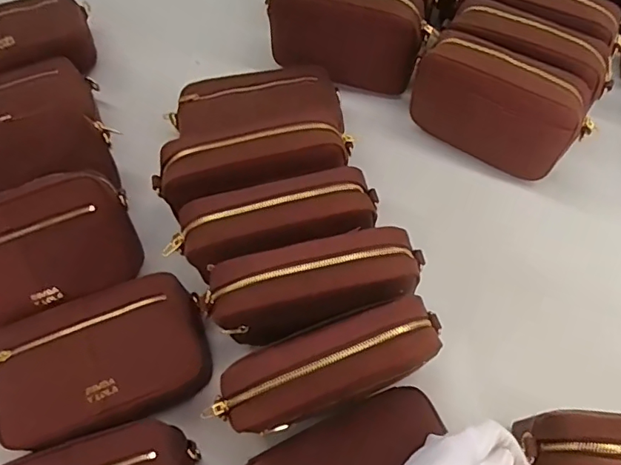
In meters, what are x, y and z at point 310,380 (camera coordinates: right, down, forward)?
(0.000, 0.122, 0.406)

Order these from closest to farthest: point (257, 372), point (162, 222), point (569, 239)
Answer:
point (257, 372)
point (569, 239)
point (162, 222)

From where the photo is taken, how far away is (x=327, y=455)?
0.45 m

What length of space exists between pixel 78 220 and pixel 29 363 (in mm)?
142

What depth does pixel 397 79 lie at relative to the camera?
0.66m

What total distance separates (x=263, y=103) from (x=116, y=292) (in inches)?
9.94

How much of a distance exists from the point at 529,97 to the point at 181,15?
1115 mm

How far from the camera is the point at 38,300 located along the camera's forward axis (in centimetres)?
51.3

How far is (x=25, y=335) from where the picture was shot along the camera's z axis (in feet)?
1.61

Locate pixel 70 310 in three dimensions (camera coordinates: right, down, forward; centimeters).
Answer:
(-23.1, 7.6, 49.7)

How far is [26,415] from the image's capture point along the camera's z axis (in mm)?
459

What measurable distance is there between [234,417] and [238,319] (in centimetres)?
8.3

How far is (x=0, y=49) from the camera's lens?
65.4 cm

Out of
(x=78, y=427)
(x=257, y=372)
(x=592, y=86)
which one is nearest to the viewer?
(x=257, y=372)

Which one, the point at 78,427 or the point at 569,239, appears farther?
the point at 569,239

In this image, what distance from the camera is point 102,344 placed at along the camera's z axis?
0.48 m

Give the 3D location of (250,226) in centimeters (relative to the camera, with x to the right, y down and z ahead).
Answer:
(-5.7, -0.6, 48.2)

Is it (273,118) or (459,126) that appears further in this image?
(459,126)

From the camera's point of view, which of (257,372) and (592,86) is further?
(592,86)

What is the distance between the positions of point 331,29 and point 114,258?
378 millimetres

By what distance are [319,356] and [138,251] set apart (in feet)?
0.89

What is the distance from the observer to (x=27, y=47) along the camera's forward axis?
2.188 feet

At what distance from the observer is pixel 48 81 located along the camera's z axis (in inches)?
24.57
